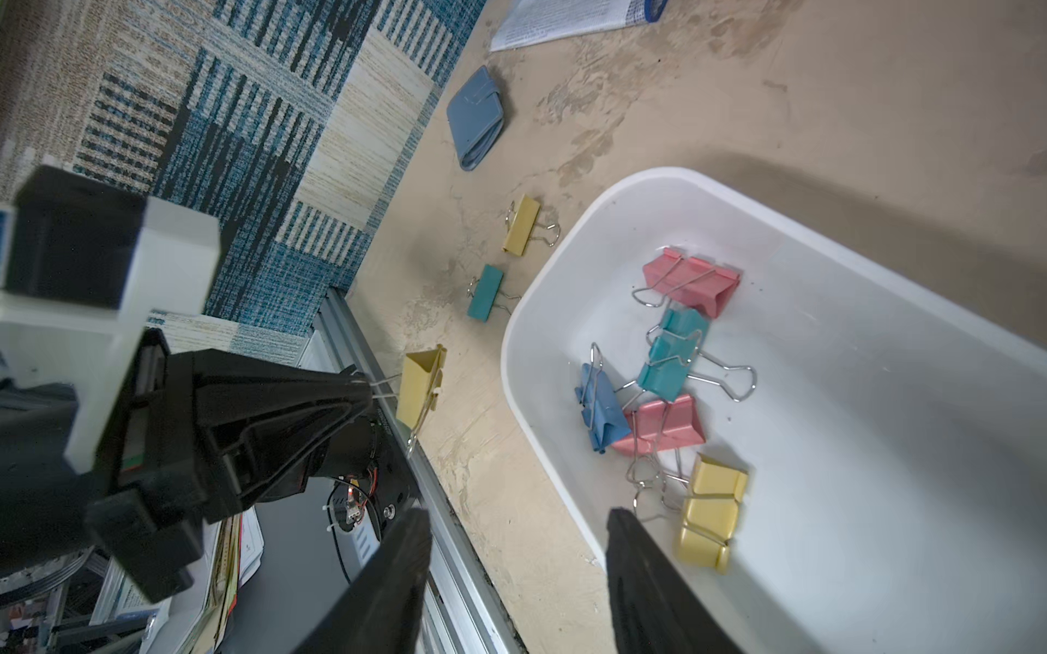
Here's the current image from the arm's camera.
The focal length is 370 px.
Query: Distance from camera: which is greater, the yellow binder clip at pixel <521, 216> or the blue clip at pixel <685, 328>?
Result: the yellow binder clip
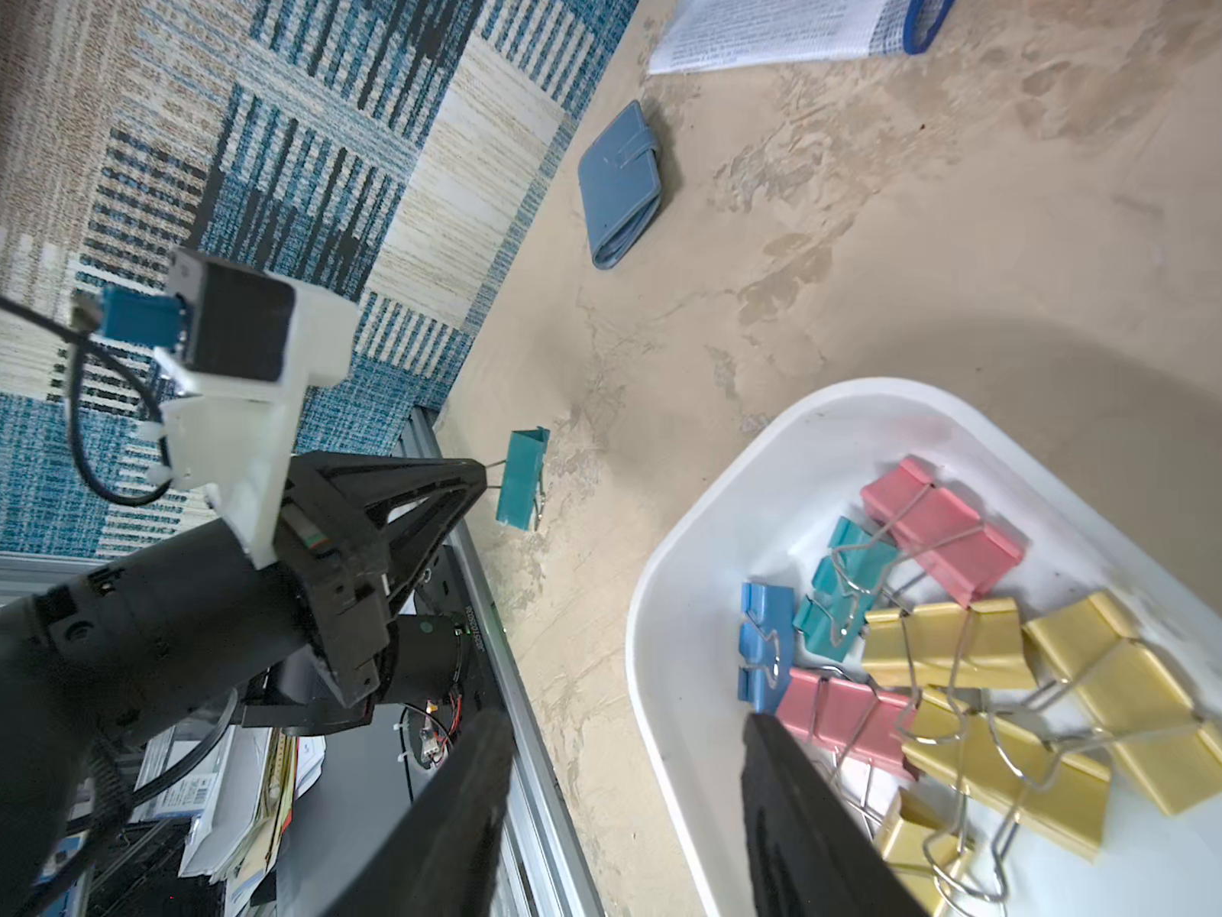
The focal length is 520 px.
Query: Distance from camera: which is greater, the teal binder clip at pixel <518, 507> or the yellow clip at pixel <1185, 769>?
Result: the teal binder clip
